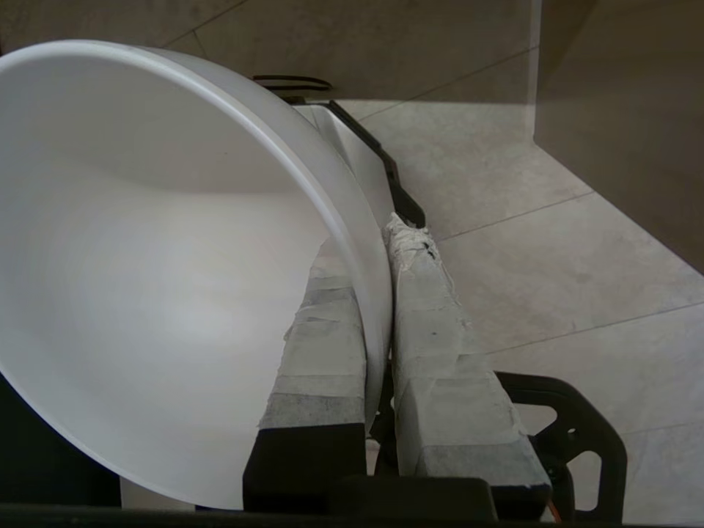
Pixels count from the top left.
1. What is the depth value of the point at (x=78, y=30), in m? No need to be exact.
About 1.12 m
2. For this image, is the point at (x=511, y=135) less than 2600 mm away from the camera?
Yes
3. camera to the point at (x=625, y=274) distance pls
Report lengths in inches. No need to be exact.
About 45 in
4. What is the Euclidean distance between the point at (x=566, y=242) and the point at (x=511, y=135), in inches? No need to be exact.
About 11 in
